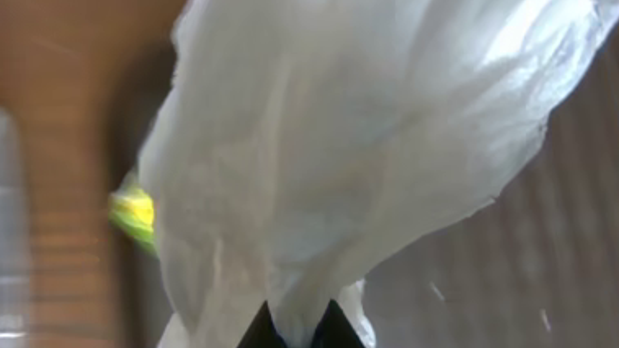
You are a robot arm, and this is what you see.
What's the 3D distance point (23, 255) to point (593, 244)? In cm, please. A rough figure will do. Best guess: 30 centimetres.
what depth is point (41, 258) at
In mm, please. Roughly 267 millimetres from the viewpoint.
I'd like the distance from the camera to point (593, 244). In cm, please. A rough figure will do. It's about 29 centimetres away.
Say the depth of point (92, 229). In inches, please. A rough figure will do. Looks like 11 inches.
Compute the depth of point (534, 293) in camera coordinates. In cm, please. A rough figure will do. Close to 29 centimetres.
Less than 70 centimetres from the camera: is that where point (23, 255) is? yes
